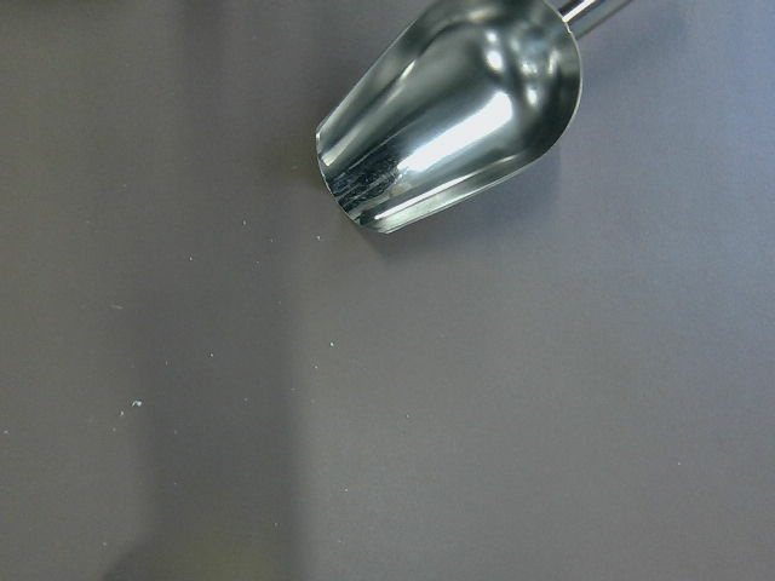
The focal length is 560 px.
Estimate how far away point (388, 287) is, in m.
0.33
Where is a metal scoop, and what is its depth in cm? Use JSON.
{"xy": [448, 114], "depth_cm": 30.4}
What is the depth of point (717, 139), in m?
0.33
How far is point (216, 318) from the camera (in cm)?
32.9
